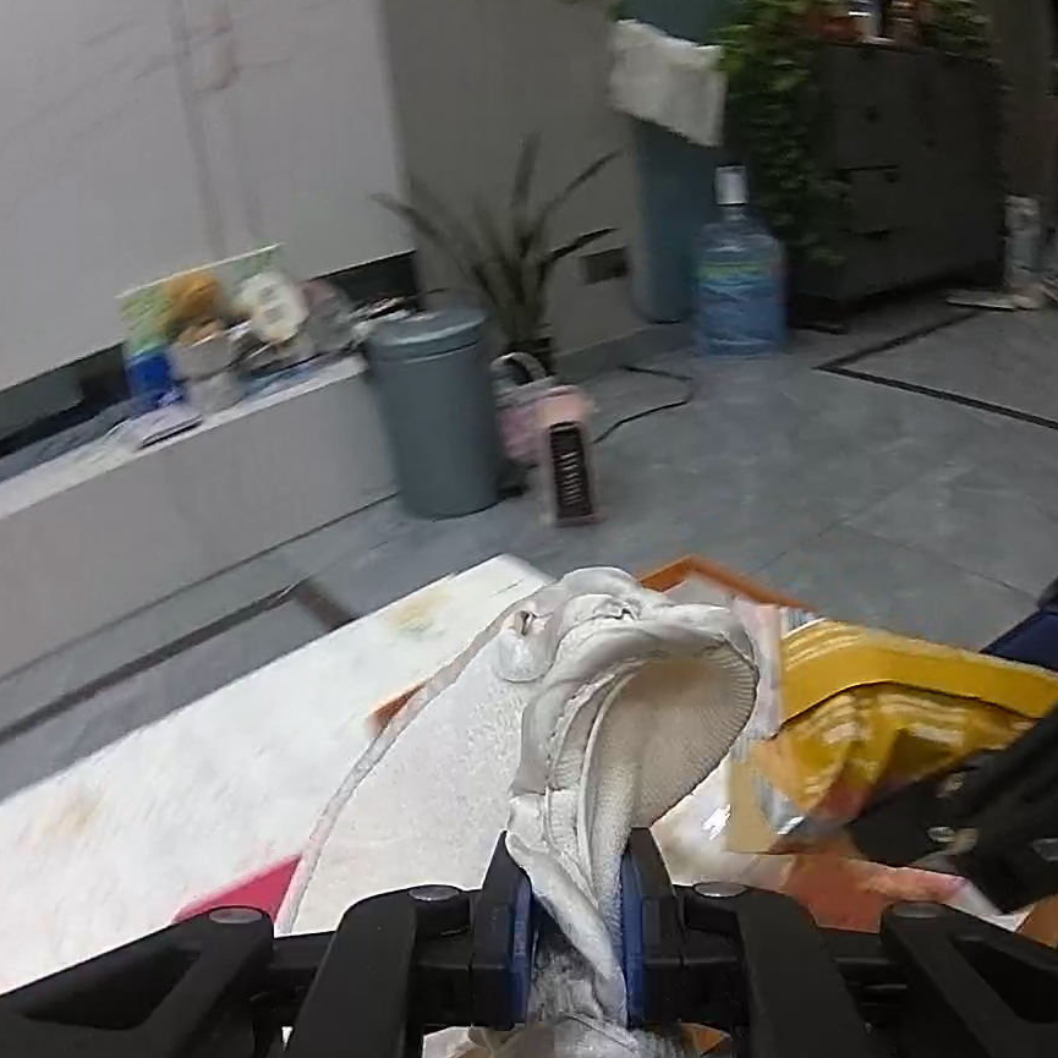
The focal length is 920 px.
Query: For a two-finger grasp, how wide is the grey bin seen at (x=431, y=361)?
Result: 21.9 cm
